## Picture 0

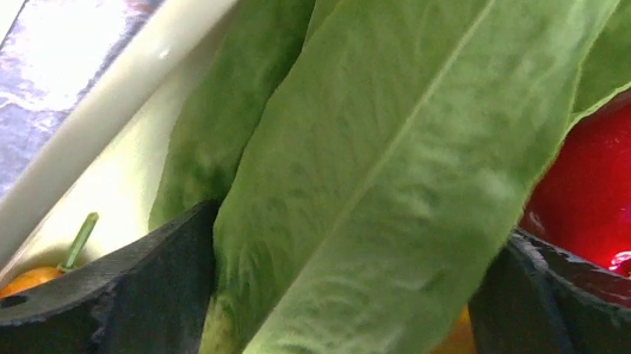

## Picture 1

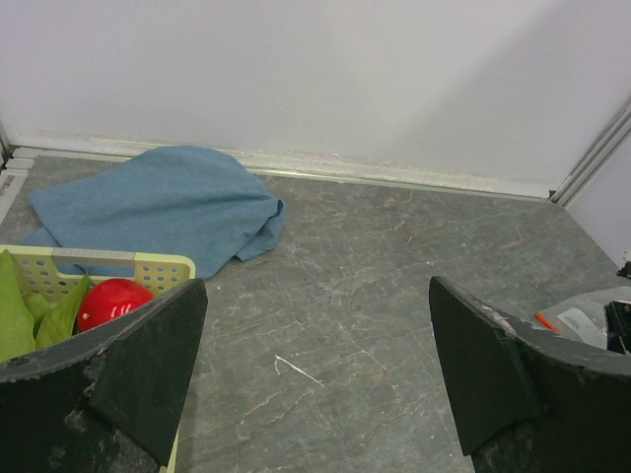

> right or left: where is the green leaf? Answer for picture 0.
right
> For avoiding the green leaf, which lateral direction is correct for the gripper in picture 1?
right
